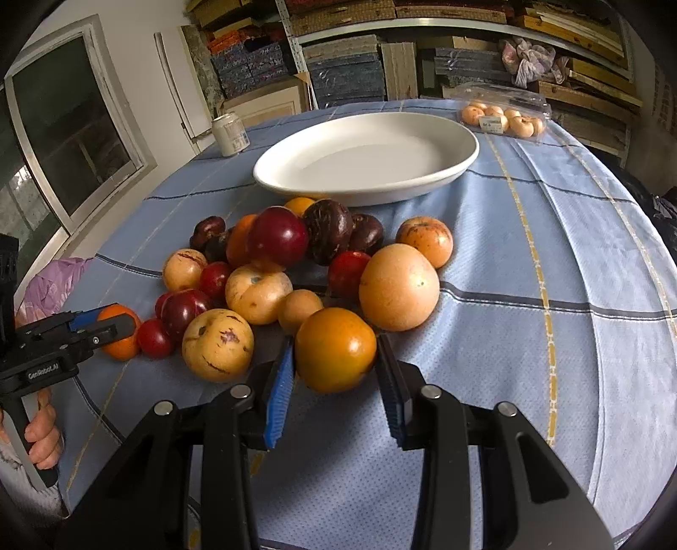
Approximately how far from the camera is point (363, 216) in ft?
0.624

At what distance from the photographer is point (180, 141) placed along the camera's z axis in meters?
1.188

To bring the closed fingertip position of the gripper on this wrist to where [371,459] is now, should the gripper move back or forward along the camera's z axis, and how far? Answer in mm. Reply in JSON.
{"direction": "back", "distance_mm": 29}

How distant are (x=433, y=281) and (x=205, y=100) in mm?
1810

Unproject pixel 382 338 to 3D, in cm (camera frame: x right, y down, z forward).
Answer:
(2.2, 2.7, 11.4)

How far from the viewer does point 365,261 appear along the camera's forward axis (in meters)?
0.152

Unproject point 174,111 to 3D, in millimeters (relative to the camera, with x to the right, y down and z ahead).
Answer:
(-943, -985, 1074)

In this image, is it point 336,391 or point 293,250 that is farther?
point 293,250

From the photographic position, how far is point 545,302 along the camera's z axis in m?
0.128

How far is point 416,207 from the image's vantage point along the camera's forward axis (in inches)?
8.56

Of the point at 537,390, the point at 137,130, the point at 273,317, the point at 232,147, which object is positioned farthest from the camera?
the point at 137,130

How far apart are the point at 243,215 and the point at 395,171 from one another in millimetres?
175

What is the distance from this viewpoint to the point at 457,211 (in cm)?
19.7

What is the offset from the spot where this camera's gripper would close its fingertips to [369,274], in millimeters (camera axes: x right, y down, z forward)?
(17, -39, 6)

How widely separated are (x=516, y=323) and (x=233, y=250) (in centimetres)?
19.5

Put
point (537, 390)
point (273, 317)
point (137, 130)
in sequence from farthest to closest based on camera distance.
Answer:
point (137, 130), point (273, 317), point (537, 390)

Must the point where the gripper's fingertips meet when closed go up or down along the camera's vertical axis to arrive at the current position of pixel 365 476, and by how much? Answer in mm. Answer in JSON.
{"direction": "down", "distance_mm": 56}

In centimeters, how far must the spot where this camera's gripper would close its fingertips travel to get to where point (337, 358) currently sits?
2.8

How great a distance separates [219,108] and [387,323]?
1.768 metres

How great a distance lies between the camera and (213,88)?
4.032 feet

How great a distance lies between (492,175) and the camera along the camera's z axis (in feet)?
0.760

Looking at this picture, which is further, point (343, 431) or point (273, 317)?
point (273, 317)

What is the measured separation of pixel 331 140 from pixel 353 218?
0.222m

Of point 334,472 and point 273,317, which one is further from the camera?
point 273,317

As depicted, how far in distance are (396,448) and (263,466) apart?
6.9 cm

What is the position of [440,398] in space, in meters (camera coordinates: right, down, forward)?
(0.033, 0.038, 0.071)

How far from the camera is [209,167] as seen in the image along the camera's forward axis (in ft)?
1.507
